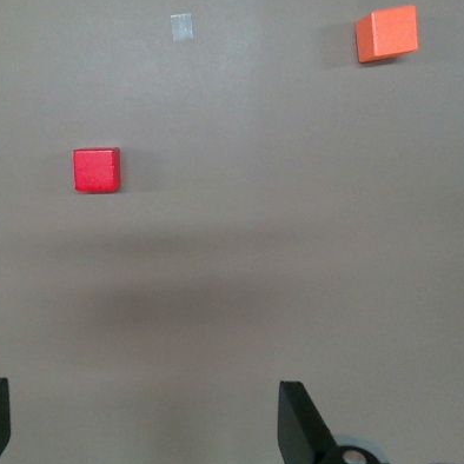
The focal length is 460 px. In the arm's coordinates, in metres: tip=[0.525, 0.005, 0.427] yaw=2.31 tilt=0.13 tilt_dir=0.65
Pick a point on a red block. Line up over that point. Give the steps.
Red block: at (97, 168)
Going straight down, the gripper lands at: (170, 194)
Error right in the image ≈ -0.085 m
Error up in the image ≈ 0.038 m
Image right, in the arm's axes = (cos(yaw), sin(yaw)) = (cos(2.31), sin(2.31)) = (-0.674, 0.739)
Image up, in the arm's axes = (-sin(yaw), cos(yaw)) = (-0.739, -0.674)
Move = error right * image right + error up * image up = -0.085 * (-0.674, 0.739) + 0.038 * (-0.739, -0.674) = (0.029, -0.088) m
New position = tip + move = (0.525, 0.005) + (0.029, -0.088) = (0.554, -0.083) m
Length of the move = sqrt(0.029^2 + (-0.088)^2) = 0.093 m
Lined up before the move (within 0.02 m)? 0.093 >= 0.02, so no
